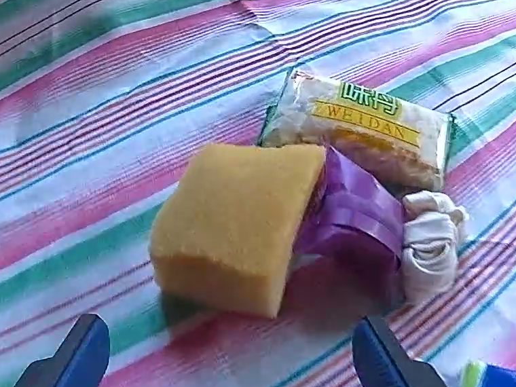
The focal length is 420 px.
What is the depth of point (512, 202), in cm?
20.8
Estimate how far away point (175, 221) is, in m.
0.162
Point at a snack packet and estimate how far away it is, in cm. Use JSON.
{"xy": [395, 138], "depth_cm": 20.1}
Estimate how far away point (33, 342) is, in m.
0.168
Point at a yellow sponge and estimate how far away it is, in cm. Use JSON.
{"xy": [222, 240], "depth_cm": 15.4}
